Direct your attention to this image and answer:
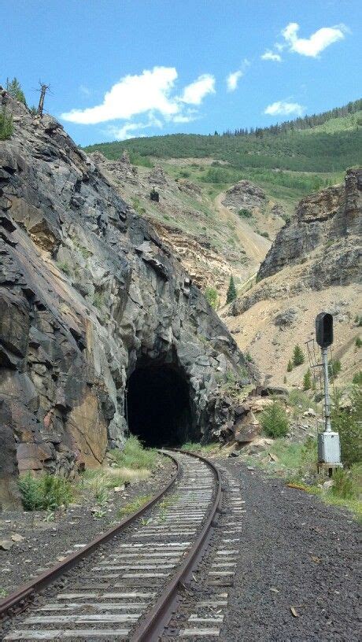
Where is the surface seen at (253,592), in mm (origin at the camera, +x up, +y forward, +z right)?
(-2533, 5035, 680)

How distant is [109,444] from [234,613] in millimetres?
14980

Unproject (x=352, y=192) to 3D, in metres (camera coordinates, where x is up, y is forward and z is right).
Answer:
(15.49, 64.88, 20.70)

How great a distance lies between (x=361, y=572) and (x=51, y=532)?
4511 mm

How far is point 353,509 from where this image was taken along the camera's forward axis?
973cm

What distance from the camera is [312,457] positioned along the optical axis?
55.8 ft

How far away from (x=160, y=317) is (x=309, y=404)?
9.80m

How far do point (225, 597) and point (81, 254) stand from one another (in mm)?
19722

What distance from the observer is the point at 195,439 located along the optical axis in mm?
35531

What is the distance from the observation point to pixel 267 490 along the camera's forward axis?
12.3 m

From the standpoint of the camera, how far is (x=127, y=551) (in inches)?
272

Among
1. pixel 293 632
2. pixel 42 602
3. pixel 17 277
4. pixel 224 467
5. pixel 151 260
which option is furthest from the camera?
pixel 151 260

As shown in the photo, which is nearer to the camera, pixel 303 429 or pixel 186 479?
pixel 186 479

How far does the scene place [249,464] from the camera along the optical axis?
19.0 m

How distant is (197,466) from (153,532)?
1104 centimetres

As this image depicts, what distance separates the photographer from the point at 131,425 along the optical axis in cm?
4866

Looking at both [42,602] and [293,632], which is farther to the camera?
[42,602]

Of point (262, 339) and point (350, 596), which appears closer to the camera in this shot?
point (350, 596)

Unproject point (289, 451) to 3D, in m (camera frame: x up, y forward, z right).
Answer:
(-4.95, 20.50, 4.12)

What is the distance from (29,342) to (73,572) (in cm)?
834

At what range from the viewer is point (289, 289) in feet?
223

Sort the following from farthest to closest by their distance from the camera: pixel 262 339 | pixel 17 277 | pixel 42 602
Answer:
pixel 262 339 > pixel 17 277 > pixel 42 602

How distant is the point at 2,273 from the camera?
42.9ft
